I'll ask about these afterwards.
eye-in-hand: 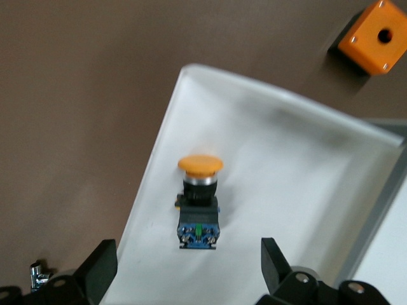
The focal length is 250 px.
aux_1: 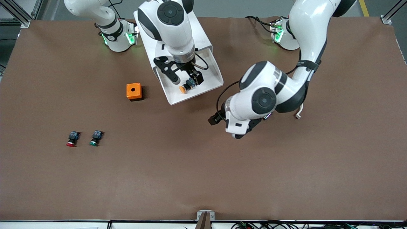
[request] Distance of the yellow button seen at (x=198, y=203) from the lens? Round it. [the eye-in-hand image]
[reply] 27 cm
